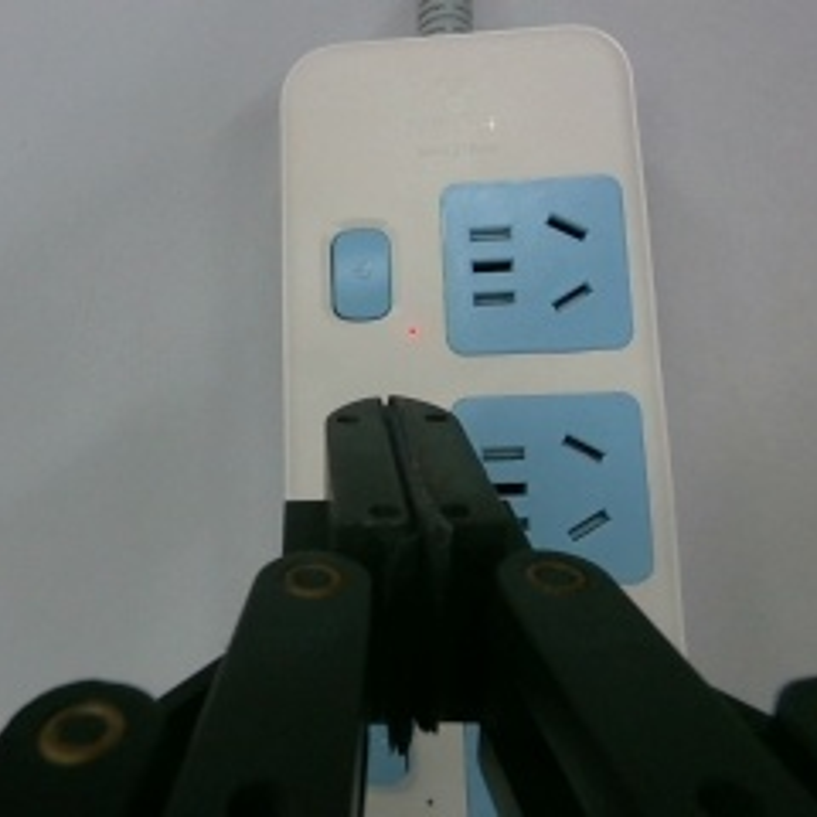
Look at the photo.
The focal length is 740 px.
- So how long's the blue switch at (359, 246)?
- About 1.8 cm, I think.
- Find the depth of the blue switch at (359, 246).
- About 14.5 cm from the camera.
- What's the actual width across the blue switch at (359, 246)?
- I'd say 1.1 cm.
